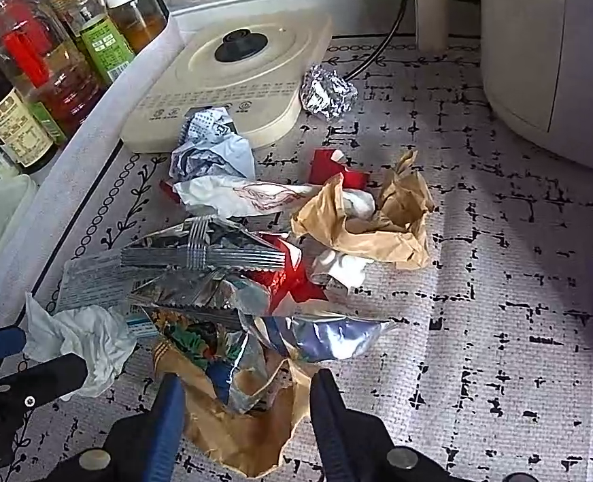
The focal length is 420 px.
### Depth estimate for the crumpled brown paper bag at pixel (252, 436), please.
approximately 17.1 centimetres

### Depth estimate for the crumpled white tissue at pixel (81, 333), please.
approximately 22.5 centimetres

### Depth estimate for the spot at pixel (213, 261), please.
approximately 18.6 centimetres

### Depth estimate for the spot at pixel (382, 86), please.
approximately 35.2 centimetres

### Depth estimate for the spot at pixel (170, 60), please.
approximately 46.4 centimetres

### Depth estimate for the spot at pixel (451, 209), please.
approximately 25.6 centimetres

